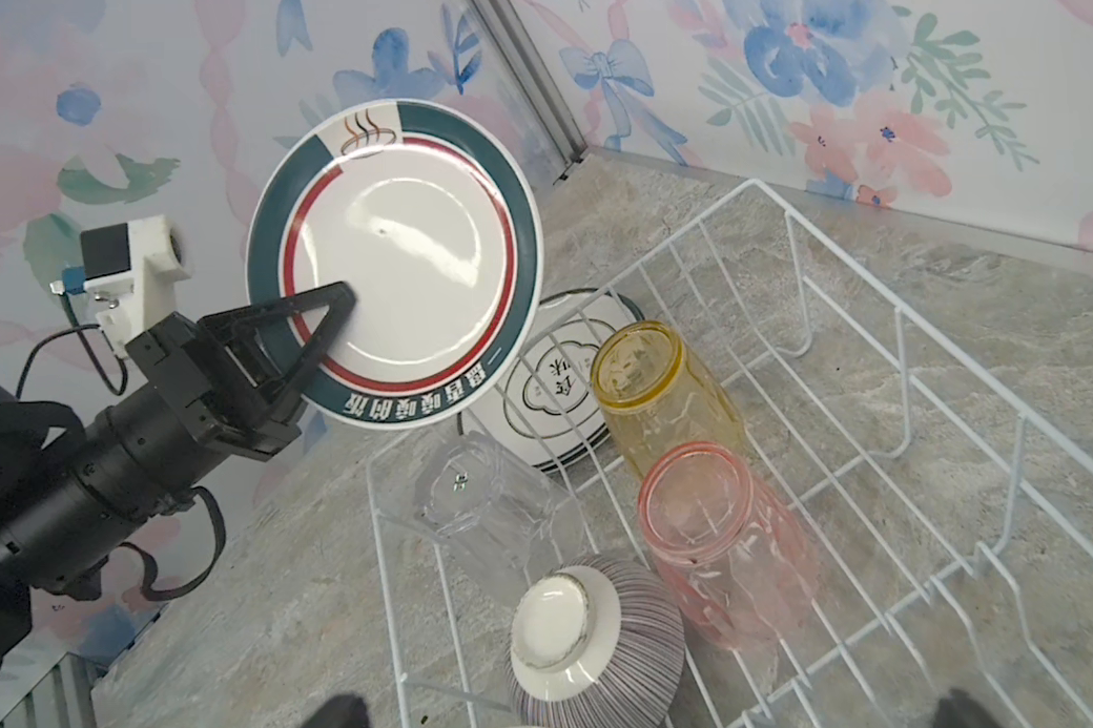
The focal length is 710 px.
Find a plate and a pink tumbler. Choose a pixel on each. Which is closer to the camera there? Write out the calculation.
Plate: at (398, 207), depth ≈ 44.2 cm
Pink tumbler: at (727, 539), depth ≈ 33.9 cm
Compare the depths: 33.9 < 44.2
Closer: pink tumbler
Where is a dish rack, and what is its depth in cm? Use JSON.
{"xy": [1014, 583], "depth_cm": 37.7}
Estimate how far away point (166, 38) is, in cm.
60.6
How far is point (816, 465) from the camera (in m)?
0.471
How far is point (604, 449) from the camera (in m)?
0.557
